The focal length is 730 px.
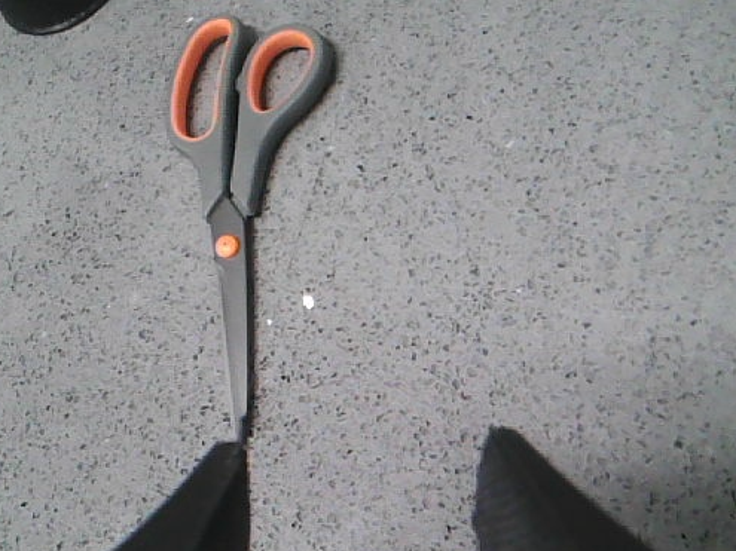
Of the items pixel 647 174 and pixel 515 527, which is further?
pixel 647 174

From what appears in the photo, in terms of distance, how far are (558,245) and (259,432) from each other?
13.3cm

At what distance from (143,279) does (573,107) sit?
193 millimetres

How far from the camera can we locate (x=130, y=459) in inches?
11.26

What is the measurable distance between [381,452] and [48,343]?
159mm

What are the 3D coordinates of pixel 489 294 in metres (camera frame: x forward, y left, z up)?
(0.271, -0.045, -0.007)

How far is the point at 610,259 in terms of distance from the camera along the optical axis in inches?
10.39

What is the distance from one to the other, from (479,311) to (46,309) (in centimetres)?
19.3

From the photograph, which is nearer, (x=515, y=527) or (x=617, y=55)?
(x=515, y=527)

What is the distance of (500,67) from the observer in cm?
30.9

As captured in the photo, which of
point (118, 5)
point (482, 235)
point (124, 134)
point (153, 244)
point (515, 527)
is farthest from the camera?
point (118, 5)

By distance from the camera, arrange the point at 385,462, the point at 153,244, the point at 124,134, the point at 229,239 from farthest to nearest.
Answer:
the point at 124,134
the point at 153,244
the point at 229,239
the point at 385,462

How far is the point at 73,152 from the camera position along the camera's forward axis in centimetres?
35.8

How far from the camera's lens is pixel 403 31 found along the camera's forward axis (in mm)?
331

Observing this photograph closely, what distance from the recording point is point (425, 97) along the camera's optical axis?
31.4 centimetres

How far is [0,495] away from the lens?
0.972ft

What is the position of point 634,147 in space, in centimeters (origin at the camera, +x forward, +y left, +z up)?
(27.8, -10.0, 4.8)

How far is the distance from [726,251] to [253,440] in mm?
183

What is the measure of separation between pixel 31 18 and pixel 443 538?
343 mm

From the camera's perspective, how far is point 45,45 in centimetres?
39.5

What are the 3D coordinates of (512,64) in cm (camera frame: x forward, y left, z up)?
(30.8, -6.0, 8.8)

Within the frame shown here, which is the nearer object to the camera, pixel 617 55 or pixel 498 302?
pixel 498 302

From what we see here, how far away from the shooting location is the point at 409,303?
0.916ft
